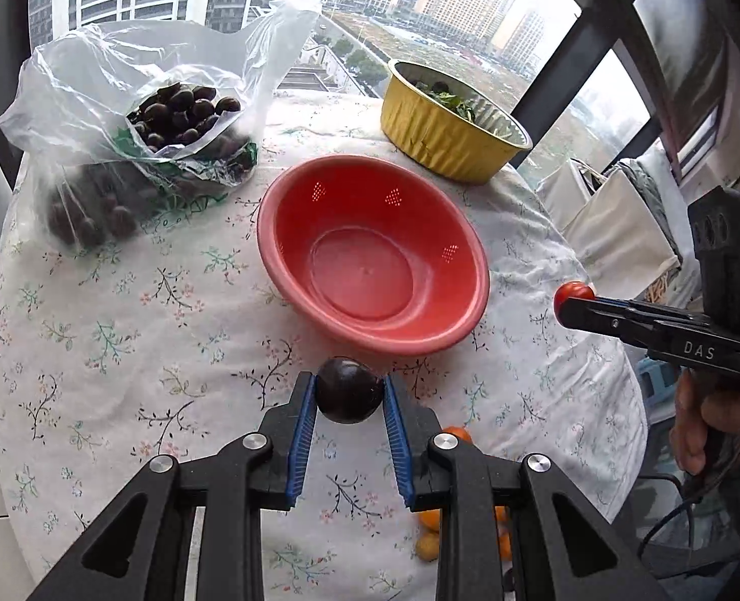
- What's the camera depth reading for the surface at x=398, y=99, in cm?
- Roughly 36.1 cm
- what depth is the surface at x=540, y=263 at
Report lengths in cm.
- Roughly 40.6 cm
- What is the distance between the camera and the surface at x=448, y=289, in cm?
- Roughly 27.9 cm
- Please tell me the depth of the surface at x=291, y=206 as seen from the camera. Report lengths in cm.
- Roughly 24.5 cm
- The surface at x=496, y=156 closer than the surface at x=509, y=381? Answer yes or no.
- No
